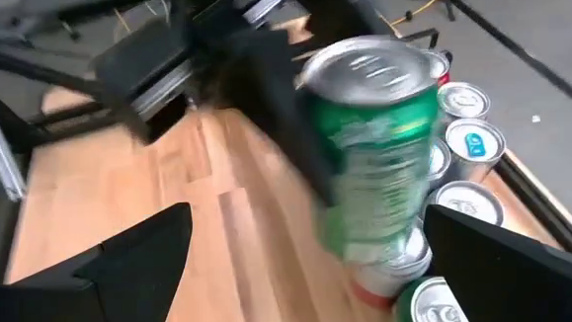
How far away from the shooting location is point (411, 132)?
0.436 ft

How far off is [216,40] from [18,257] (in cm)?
53.6

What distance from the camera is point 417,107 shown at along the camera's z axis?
5.30 inches

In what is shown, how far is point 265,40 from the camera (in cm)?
13.5

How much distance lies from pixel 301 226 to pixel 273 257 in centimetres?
5.9

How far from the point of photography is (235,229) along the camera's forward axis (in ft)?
1.52

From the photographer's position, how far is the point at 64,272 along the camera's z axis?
2.39 inches

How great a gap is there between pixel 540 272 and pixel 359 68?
0.11m

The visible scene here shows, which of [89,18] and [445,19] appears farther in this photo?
[445,19]

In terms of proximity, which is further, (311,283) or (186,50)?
(311,283)

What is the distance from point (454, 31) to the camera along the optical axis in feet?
6.62

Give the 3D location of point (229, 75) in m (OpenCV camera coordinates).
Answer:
(-0.024, -0.037, 0.137)

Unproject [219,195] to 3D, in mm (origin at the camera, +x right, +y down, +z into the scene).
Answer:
(-103, 53, 501)

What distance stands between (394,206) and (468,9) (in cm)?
251.6

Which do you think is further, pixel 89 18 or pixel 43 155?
pixel 89 18

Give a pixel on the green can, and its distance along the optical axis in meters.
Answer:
(378, 151), 0.134 meters

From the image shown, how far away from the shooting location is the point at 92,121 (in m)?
0.61

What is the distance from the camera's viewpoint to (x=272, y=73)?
0.13 metres
